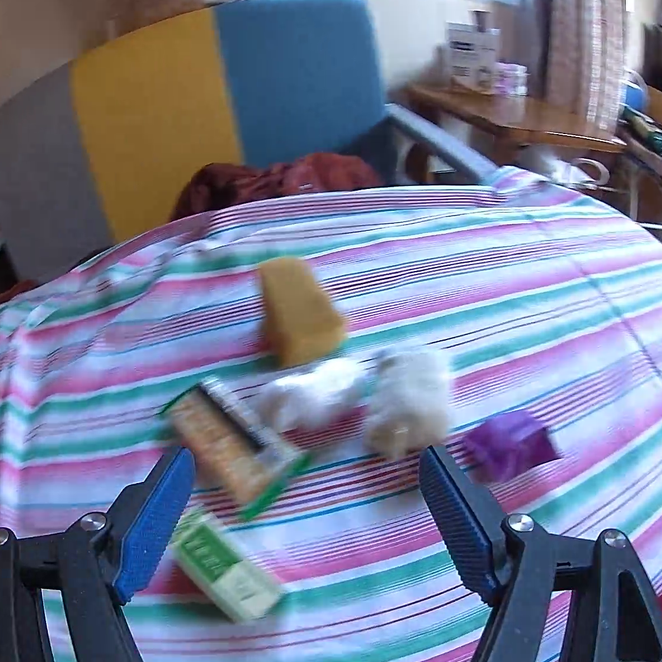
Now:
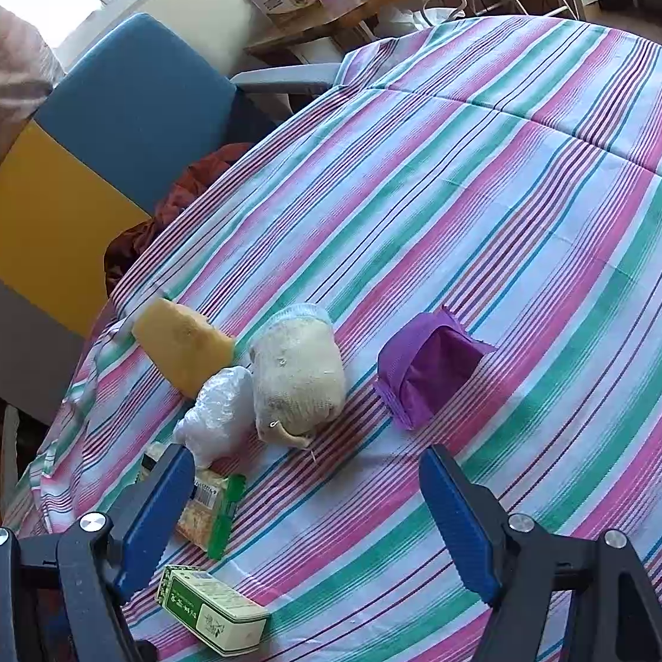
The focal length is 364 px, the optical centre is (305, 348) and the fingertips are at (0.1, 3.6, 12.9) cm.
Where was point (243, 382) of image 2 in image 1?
[360, 380]
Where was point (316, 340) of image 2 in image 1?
[453, 384]
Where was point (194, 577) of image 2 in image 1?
[222, 530]
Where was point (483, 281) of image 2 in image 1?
[555, 411]
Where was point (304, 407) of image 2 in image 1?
[426, 429]
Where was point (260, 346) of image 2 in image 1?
[405, 362]
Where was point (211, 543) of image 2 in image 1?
[254, 503]
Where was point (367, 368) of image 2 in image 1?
[458, 424]
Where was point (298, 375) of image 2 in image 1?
[438, 403]
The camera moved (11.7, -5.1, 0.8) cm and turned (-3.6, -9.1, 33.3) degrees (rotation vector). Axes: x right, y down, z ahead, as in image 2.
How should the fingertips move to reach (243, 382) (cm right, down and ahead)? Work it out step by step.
Match in image 1: (360, 380)
Lens distortion: small
With the camera's turn undone = (360, 380) rotated by (3.6, 9.1, -33.3) degrees = (420, 306)
Parallax in x = 420 - 243 = 177 px
Pixels from centre = 420 - 305 = 115 px
Depth = (focal length * move right - pixels from centre * move ahead) / parallax = (364 * 11.7 - 115 * 0.8) / 177 = (4258.8 - 92) / 177 = 4166.8 / 177 = 23.5 cm
Right of the camera = (x - centre x) * depth / focal length = (243 - 305) * 23.5 / 364 = -4.0 cm
Down from the camera = (y - centre y) * depth / focal length = (382 - 348) * 23.5 / 364 = 2.2 cm
From the fingertips = (right, down, depth) - fingertips = (-4.0, 2.2, 23.5) - (0.1, 3.6, 12.9) = (-4.1, -1.4, 10.6) cm
Is that point where the fingertips would close? no
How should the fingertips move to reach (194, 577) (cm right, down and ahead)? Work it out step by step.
Match in image 1: (222, 530)
Lens distortion: too large to triangulate
Depth ≈ 19.2 cm
Right of the camera ≈ -7.1 cm
Down from the camera ≈ 14.7 cm
From the fingertips = (right, down, depth) - fingertips = (-7.1, 14.7, 19.2) - (0.1, 3.6, 12.9) = (-7.2, 11.1, 6.3) cm
Is that point where the fingertips would close? no
